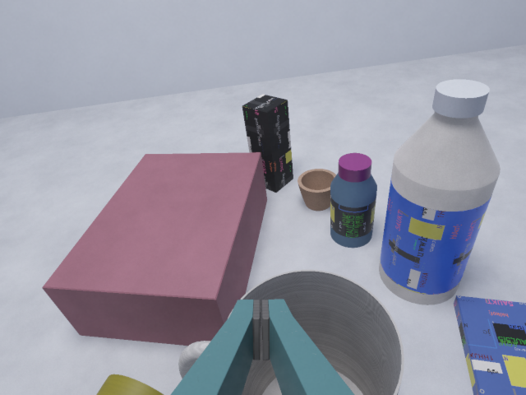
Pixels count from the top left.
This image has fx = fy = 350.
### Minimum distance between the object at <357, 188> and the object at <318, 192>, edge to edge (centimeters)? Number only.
1.7

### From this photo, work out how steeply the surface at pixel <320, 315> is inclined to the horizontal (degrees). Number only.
89

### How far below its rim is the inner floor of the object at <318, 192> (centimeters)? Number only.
3.1

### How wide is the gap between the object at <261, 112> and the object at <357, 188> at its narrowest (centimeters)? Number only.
9.1

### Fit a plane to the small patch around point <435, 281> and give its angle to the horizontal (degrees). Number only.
90

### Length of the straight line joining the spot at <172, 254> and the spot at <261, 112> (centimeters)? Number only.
18.7

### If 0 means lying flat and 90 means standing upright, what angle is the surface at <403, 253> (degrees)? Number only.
90

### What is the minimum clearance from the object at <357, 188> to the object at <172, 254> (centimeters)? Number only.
7.8

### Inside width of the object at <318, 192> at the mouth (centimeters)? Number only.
3.8

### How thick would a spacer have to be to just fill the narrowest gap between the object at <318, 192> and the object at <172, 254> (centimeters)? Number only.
4.0

